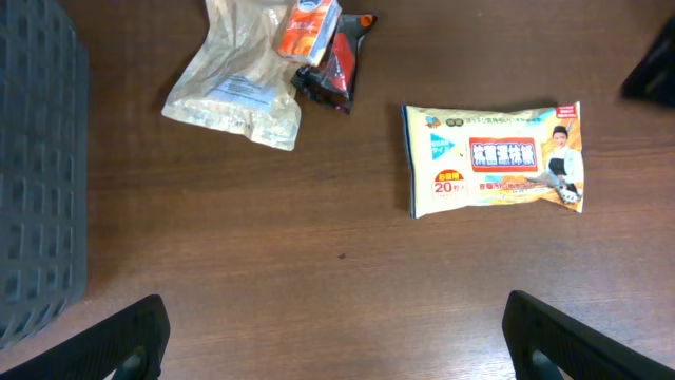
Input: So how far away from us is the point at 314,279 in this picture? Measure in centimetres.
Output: The camera sees the point at 314,279 at a depth of 39.3 centimetres.
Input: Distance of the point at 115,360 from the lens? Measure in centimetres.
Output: Along the camera's viewing axis, the point at 115,360 is 7.3 centimetres out.
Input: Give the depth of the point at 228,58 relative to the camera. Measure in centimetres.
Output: The camera is separated from the point at 228,58 by 40.8 centimetres.
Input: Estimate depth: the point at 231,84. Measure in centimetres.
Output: From the viewpoint of this photo, the point at 231,84 is 37.9 centimetres away.
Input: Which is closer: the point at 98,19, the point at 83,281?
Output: From the camera's viewpoint, the closer of the point at 98,19 and the point at 83,281 is the point at 83,281.
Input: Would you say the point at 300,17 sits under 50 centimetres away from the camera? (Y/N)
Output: Y.
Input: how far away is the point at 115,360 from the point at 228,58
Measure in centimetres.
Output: Measured in 3D, the distance from the point at 228,58 to the point at 115,360 is 39.6 centimetres.
